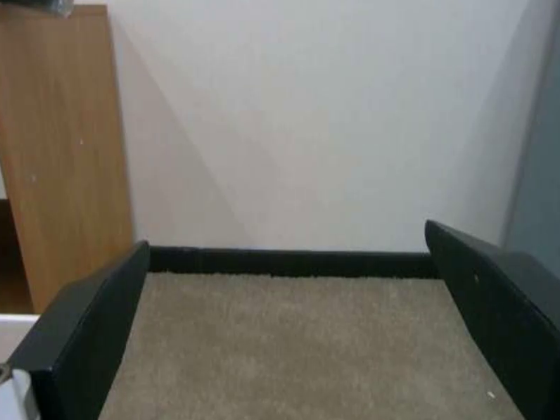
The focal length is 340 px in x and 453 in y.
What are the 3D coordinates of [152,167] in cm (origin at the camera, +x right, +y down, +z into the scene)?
(-28.0, -6.9, 73.4)

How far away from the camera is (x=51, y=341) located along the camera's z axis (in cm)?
7.5

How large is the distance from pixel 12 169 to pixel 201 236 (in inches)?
17.09

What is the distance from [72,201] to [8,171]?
128mm

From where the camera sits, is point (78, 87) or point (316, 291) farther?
point (316, 291)

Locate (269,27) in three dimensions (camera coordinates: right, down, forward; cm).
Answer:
(-2.2, -26.4, 65.5)

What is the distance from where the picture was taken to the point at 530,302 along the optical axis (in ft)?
0.267

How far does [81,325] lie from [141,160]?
0.703 m

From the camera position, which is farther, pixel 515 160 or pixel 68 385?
pixel 515 160

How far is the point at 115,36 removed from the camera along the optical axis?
648mm

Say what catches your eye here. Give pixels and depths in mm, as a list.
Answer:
- carpet (303, 354): 649 mm

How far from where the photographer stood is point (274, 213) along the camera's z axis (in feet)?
2.552

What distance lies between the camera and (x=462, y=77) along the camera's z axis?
696 millimetres

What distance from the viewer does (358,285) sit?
80.4 centimetres

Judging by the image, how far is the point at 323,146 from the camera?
73.2cm

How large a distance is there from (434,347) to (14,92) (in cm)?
74.3

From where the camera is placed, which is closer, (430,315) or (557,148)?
(557,148)

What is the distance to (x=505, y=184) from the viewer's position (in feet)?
2.532
